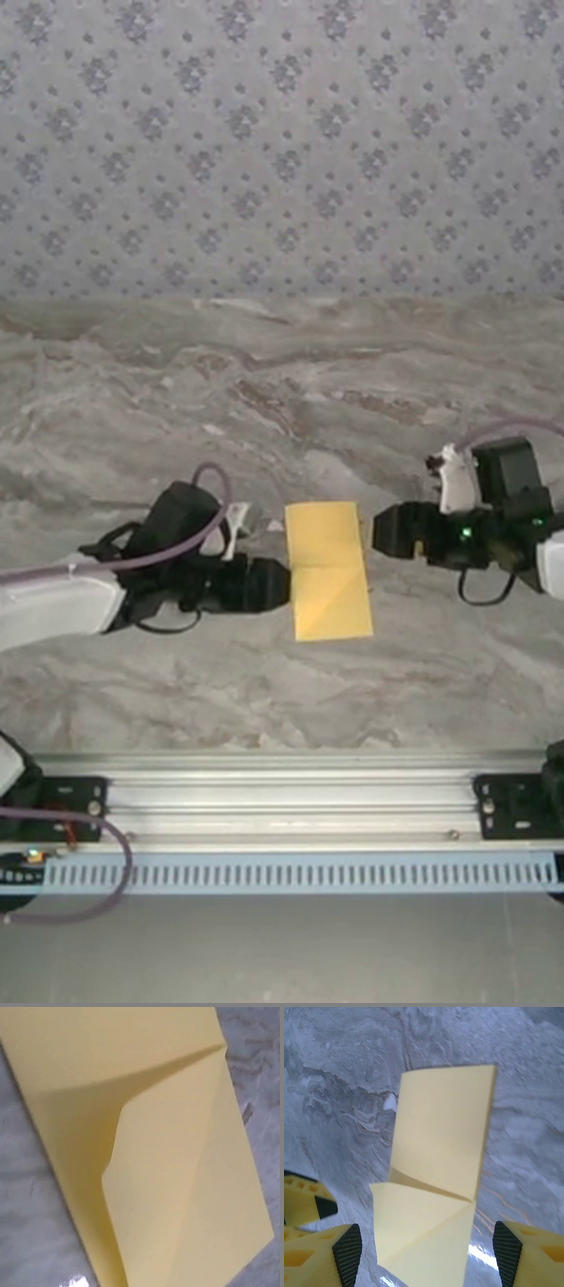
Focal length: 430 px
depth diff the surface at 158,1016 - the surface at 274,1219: -4 cm.
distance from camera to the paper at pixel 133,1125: 15 cm.
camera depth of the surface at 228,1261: 18 cm.
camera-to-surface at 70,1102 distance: 14 cm.
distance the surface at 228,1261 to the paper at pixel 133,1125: 8 cm.
